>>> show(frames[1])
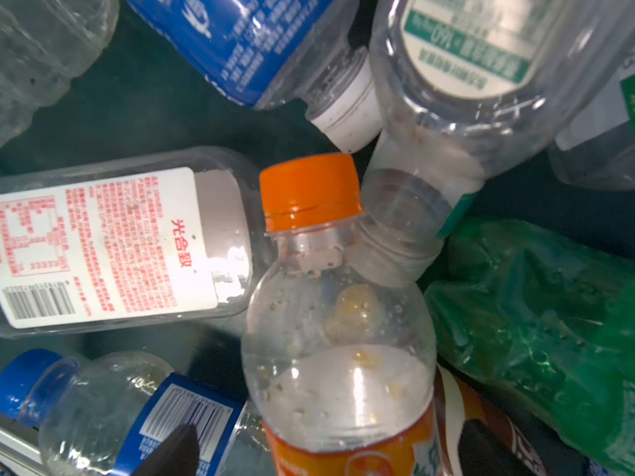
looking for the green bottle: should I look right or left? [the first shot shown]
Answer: Right.
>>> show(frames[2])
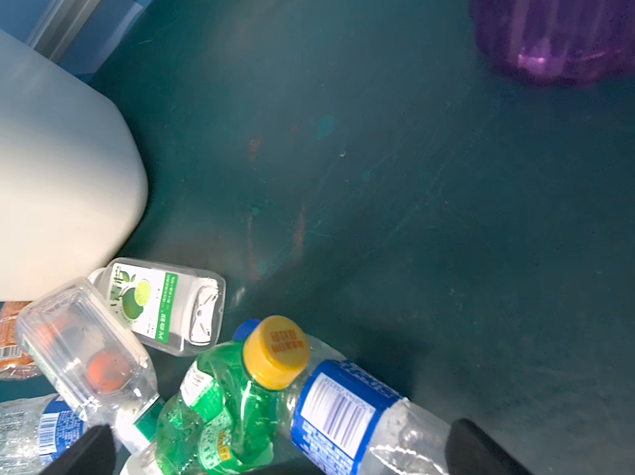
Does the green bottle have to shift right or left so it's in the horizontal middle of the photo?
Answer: Right.
